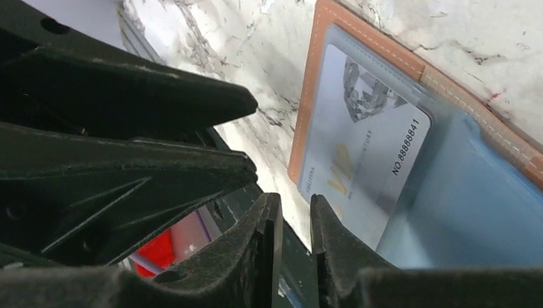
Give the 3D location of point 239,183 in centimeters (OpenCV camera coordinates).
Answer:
(-1.1, 1.1, 14.6)

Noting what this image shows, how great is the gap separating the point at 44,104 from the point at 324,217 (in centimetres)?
12.4

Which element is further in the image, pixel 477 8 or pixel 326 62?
pixel 326 62

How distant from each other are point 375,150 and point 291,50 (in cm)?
7.8

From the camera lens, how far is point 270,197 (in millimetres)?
138

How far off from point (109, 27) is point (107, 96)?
1.778ft

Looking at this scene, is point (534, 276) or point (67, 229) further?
point (67, 229)

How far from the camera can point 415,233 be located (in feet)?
0.44

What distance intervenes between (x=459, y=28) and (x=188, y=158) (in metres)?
0.10

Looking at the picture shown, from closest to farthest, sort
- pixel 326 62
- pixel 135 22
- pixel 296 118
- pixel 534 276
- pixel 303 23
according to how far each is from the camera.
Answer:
pixel 534 276
pixel 326 62
pixel 303 23
pixel 296 118
pixel 135 22

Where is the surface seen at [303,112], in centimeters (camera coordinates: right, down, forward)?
(1.6, -2.0, 18.9)

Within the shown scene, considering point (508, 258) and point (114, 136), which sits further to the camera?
point (114, 136)

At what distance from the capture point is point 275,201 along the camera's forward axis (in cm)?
13.3

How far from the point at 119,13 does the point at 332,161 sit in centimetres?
56.7

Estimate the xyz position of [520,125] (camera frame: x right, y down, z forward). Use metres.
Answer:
(0.068, -0.008, 0.098)

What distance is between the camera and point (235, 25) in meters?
0.24

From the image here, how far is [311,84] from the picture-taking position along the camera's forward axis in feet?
0.58

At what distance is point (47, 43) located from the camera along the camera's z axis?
14.4 cm

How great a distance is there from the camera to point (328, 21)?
155mm

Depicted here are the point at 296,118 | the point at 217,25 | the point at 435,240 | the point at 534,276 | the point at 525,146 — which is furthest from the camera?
the point at 217,25

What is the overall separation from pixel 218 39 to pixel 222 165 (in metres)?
0.17

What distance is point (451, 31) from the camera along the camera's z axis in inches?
4.30

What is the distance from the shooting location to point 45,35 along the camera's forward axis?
14.6 cm
